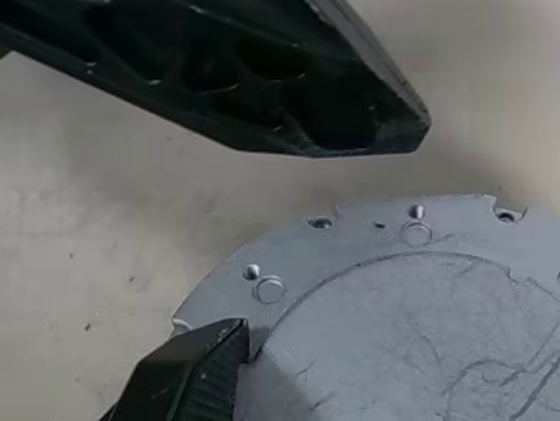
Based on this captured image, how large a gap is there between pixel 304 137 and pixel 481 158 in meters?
0.070

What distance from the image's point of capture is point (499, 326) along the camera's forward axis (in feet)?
0.310

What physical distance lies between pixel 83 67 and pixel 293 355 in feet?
0.167

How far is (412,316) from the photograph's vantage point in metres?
0.097

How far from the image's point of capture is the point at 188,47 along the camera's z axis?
0.092 m

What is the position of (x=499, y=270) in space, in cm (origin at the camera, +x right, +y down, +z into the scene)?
(3.5, 0.9, 10.1)

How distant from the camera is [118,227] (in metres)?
0.159

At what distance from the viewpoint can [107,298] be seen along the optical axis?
14.9 cm

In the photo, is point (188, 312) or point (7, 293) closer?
point (188, 312)

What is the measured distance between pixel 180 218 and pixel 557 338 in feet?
0.307

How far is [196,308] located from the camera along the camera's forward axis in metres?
0.107

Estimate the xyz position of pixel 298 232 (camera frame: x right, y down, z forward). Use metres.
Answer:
(0.003, 0.004, 0.114)

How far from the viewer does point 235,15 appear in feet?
0.283

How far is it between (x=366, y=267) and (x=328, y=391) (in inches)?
0.89

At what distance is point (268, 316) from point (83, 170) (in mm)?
83

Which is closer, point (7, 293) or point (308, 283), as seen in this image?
point (308, 283)

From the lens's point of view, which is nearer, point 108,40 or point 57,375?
point 108,40

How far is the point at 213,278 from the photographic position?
111 millimetres

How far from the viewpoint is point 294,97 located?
0.325 feet

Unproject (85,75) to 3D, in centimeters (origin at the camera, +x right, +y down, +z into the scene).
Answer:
(-2.7, -1.9, 9.9)

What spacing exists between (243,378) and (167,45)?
4.8 cm
